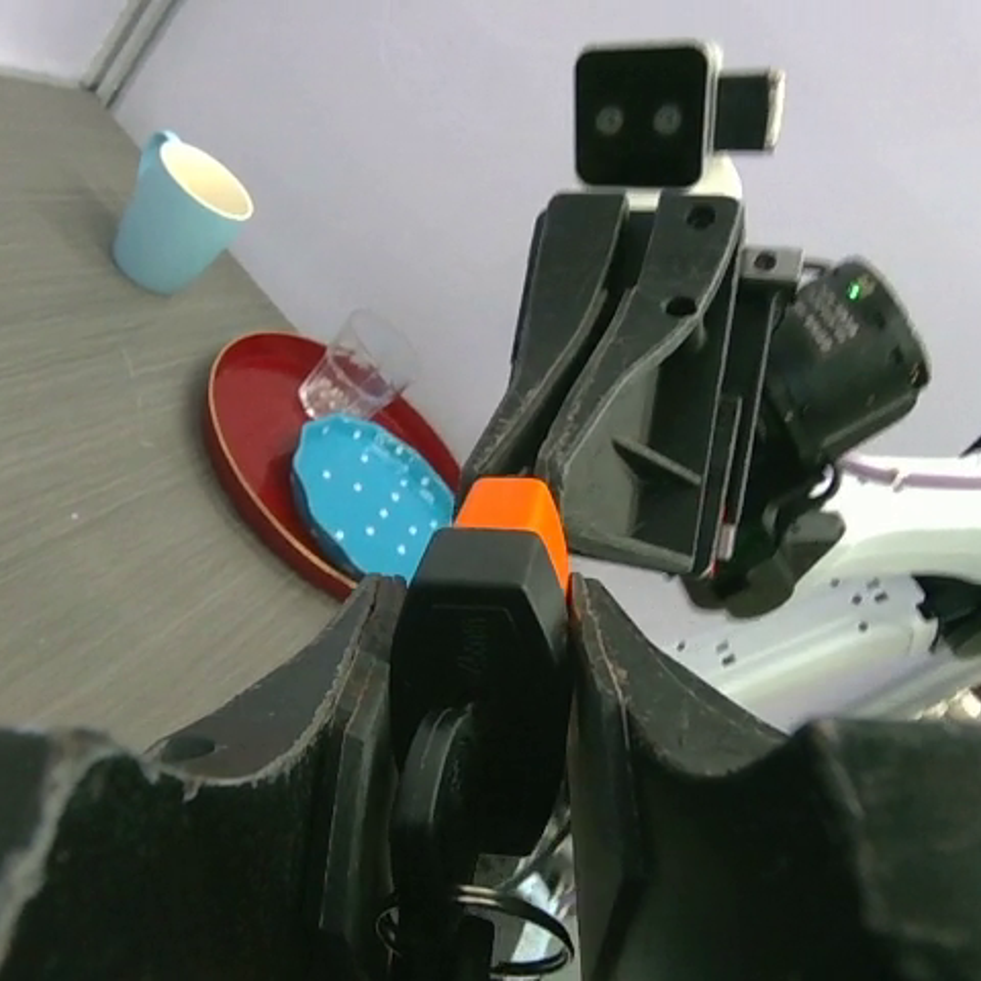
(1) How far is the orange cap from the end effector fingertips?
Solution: 0.8 in.
